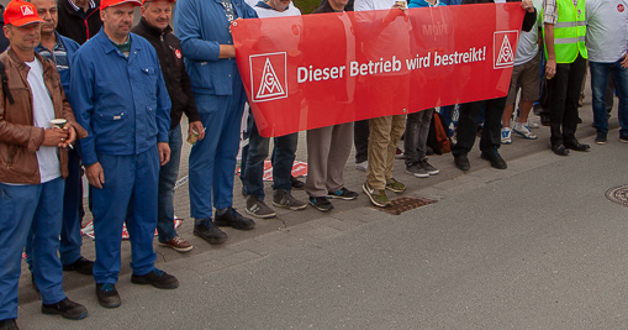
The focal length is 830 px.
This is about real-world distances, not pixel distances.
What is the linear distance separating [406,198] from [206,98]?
87.8 inches

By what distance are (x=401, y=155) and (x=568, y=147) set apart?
1.97 m

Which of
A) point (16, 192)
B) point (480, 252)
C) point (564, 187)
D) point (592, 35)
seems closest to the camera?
point (16, 192)

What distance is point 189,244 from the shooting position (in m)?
6.32

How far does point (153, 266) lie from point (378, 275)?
5.04 ft

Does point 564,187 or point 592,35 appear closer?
point 564,187

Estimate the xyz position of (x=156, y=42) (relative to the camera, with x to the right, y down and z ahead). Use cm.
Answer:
(-113, -88, 592)

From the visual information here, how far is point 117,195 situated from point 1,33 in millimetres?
1802

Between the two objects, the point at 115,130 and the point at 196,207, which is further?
the point at 196,207

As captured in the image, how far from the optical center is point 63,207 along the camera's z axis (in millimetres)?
5576

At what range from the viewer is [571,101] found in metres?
9.30

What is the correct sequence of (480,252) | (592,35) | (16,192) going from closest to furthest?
1. (16,192)
2. (480,252)
3. (592,35)

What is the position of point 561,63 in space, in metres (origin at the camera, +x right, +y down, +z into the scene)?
(2.75, -1.12, 9.06)

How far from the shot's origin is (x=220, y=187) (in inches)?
265

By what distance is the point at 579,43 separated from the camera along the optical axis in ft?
29.8

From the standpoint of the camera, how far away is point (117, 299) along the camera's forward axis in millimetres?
5379

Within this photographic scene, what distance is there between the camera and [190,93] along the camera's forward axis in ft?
20.1

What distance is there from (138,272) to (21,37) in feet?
5.89

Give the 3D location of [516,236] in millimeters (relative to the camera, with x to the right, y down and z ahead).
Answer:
(1594, 559, 6560)

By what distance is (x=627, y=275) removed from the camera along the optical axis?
226 inches

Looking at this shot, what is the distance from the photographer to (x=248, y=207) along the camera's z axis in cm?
715

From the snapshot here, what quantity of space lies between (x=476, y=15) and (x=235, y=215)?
10.9 feet
